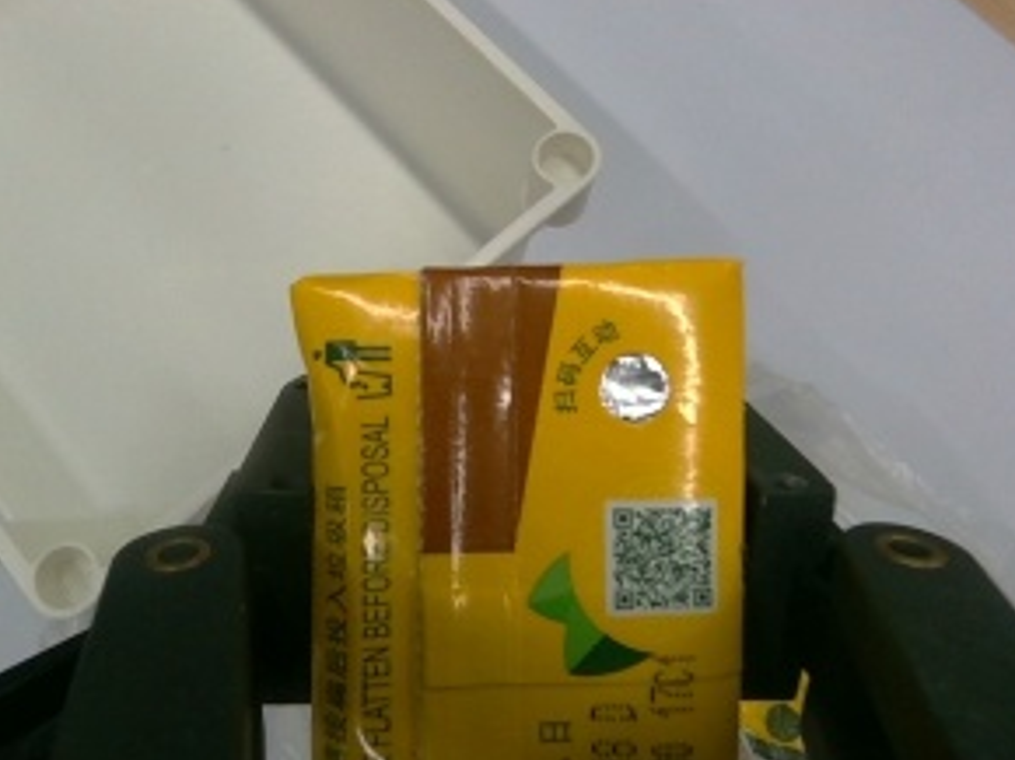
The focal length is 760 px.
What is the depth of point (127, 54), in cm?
31.6
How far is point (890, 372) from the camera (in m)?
0.272
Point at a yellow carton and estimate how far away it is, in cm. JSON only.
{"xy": [523, 562], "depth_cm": 7.5}
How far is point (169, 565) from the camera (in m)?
0.070
